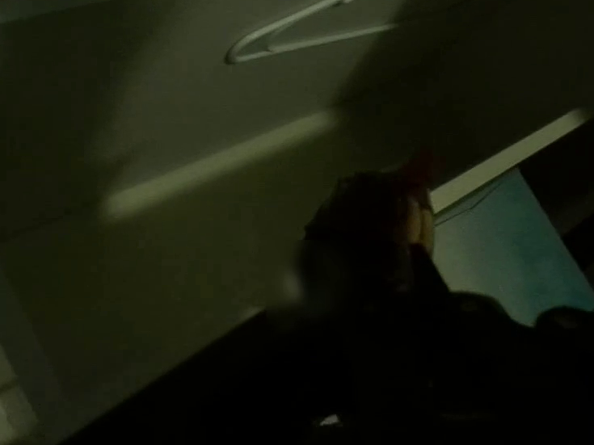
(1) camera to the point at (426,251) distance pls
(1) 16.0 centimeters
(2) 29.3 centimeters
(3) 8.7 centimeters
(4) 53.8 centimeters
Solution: (1) 16.0 centimeters
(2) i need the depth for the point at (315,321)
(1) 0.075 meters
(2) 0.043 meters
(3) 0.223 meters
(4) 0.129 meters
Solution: (4) 0.129 meters
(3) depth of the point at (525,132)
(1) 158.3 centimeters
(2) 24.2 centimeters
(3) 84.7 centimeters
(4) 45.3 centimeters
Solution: (3) 84.7 centimeters
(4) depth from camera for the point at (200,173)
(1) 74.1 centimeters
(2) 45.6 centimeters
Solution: (1) 74.1 centimeters
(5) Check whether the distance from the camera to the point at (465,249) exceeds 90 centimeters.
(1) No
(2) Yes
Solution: (1) No
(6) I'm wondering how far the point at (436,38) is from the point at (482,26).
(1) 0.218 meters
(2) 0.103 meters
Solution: (2) 0.103 meters
